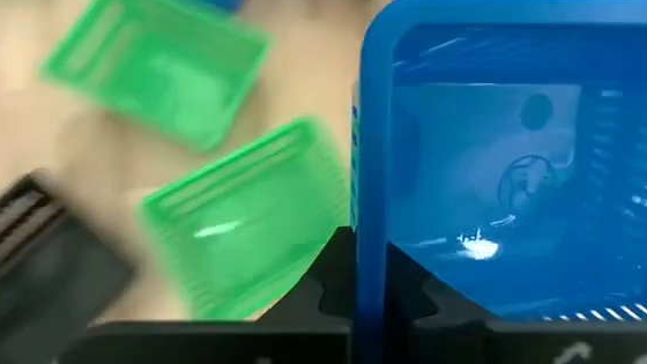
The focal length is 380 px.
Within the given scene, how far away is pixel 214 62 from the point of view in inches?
14.69

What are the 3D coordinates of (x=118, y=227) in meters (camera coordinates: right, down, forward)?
(-0.177, 0.039, 0.324)

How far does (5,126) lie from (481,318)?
1.380 feet

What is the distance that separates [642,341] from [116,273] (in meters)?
0.350

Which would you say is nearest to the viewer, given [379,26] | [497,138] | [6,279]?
[379,26]

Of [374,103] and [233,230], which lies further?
[233,230]

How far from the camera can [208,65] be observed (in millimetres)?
373

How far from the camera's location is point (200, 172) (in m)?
0.288

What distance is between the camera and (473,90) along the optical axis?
0.154m

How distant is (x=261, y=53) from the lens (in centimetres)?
33.9

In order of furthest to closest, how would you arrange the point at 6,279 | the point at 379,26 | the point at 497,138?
the point at 6,279
the point at 497,138
the point at 379,26

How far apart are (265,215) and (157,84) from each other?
16.5cm

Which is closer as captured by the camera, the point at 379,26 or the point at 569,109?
the point at 379,26

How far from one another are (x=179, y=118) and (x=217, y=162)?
0.097 m

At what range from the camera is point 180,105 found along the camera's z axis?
359 millimetres

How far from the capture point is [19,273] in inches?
11.99

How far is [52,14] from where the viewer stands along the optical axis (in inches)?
14.43

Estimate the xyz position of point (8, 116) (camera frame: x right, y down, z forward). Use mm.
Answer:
(-285, -60, 336)

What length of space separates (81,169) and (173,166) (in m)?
0.080

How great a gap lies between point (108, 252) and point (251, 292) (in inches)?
4.95

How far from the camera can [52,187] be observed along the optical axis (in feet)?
0.948

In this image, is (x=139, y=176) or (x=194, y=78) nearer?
(x=139, y=176)

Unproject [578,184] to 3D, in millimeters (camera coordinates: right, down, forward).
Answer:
(115, 1, 169)
